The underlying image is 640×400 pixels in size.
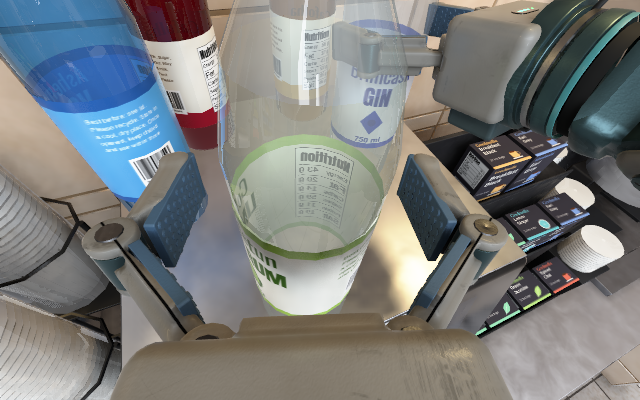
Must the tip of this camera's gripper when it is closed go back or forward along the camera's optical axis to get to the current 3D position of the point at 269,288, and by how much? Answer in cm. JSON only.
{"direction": "forward", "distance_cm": 3.4}

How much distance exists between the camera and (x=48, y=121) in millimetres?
474

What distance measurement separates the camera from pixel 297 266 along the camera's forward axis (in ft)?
0.426

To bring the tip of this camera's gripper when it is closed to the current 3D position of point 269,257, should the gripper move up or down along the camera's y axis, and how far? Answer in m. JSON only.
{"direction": "down", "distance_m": 0.040}

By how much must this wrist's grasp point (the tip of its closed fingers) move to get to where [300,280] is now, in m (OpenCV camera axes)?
(-0.002, 0.054, 0.008)

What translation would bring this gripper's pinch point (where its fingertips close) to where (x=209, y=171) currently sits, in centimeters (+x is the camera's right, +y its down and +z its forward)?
(-13.2, -2.3, 21.9)

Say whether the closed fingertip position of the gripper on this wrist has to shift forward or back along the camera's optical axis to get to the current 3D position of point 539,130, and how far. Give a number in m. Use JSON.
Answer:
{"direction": "forward", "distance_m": 0.023}

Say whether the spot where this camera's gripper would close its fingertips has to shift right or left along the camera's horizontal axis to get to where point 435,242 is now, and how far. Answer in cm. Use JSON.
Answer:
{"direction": "right", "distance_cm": 5.2}

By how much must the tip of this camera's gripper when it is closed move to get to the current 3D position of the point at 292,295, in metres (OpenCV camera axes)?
(-0.008, 0.068, 0.026)

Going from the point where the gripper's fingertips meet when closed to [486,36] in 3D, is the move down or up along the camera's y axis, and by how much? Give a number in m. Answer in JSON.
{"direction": "up", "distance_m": 0.074}

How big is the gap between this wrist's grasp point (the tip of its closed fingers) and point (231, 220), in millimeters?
202

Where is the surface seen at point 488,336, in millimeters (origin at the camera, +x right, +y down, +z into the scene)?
(417, 338, 695)

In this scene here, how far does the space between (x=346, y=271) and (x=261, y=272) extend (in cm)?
4.7

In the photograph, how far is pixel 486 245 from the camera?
0.301ft

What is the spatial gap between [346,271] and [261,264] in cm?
4.5

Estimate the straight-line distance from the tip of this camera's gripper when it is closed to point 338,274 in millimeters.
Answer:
56

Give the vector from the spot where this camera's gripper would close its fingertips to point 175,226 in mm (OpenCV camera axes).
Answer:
(-47, 23, -30)

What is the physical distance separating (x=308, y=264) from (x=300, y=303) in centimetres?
5.7

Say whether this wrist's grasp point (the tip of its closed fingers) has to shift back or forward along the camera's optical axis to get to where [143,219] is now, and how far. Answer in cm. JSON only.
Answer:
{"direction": "back", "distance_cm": 4.0}

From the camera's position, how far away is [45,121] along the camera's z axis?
1.549 feet
